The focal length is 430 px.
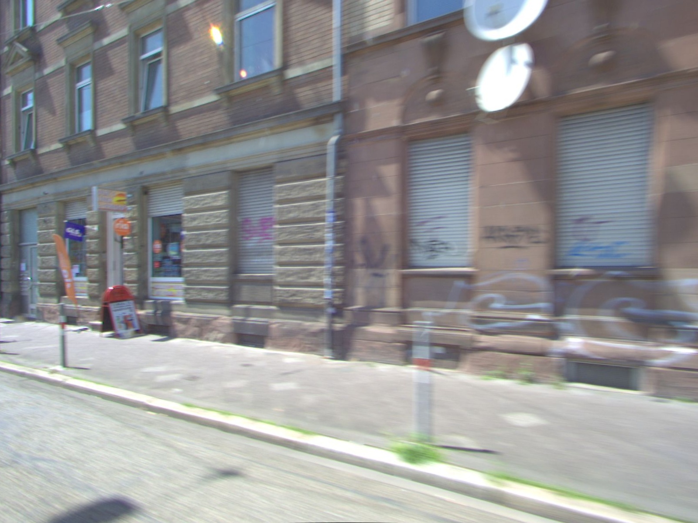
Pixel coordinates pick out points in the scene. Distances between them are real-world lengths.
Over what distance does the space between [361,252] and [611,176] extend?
11.6 feet

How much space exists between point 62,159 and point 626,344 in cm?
1366

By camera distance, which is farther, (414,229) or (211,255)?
(211,255)

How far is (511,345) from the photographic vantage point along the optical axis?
5643mm

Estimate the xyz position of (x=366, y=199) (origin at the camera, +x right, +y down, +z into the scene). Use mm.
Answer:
(280, -951, 6876)

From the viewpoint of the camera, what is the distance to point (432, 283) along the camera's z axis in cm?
637

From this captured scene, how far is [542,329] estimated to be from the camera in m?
5.51

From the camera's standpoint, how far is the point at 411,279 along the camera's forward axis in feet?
21.5

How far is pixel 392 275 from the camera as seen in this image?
662cm

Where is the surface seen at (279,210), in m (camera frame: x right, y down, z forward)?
(-1.25, -0.88, 7.73)

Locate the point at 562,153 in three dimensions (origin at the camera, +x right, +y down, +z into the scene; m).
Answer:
(2.81, -1.37, 5.72)

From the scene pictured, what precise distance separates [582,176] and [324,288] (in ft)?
13.4

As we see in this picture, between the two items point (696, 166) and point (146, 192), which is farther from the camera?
point (146, 192)

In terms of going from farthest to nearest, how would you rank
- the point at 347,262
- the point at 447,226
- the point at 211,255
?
1. the point at 211,255
2. the point at 347,262
3. the point at 447,226

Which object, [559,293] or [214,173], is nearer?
[559,293]

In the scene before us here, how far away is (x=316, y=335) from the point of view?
7251 millimetres

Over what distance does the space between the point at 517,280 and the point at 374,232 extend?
224 centimetres

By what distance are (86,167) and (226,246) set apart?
17.3 ft

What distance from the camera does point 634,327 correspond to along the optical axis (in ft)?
16.7

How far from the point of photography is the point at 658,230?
5.05 metres

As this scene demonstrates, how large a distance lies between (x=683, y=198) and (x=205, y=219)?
25.3 feet

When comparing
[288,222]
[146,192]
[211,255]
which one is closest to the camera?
[288,222]

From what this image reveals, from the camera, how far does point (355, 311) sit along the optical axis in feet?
22.7
